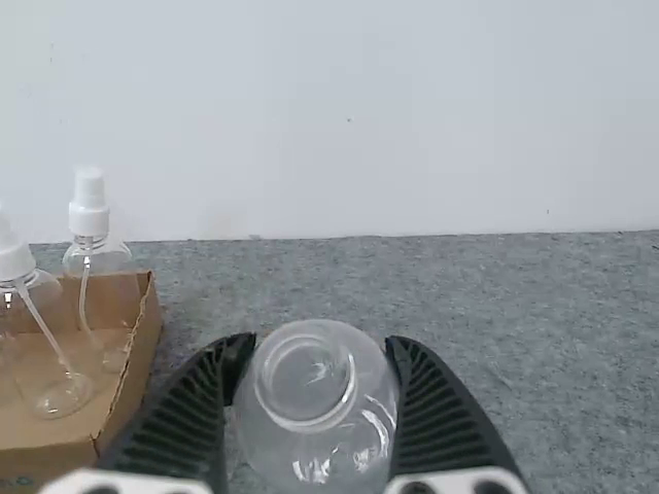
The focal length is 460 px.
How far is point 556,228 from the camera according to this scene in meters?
0.561

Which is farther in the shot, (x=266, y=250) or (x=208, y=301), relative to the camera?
(x=266, y=250)

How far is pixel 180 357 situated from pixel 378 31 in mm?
333

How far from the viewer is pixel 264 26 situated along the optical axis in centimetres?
41.8

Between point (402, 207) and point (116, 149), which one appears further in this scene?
point (402, 207)

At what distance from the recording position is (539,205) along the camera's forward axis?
1.775 ft

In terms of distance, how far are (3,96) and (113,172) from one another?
0.113 m

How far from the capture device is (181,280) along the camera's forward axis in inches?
17.79

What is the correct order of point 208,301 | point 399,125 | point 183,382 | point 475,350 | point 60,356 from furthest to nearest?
1. point 399,125
2. point 208,301
3. point 475,350
4. point 60,356
5. point 183,382

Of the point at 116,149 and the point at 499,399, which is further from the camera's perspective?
the point at 116,149

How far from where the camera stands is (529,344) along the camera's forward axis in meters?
0.387

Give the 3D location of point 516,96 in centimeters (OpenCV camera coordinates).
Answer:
(18.0, -15.4, 47.3)

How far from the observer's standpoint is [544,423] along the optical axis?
0.319 meters

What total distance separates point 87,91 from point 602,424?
506 millimetres

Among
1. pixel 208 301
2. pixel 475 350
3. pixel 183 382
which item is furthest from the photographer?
pixel 208 301

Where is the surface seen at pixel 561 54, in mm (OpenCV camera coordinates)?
(217, -189, 455)

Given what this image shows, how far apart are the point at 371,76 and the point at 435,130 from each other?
88 millimetres

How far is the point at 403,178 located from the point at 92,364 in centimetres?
34.2

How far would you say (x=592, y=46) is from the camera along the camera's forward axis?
45.4cm

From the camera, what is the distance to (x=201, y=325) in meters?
0.395

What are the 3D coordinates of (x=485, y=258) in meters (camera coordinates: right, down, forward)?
(0.159, 0.012, 0.503)

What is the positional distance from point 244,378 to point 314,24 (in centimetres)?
38.6

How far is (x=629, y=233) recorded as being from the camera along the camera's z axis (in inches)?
22.10
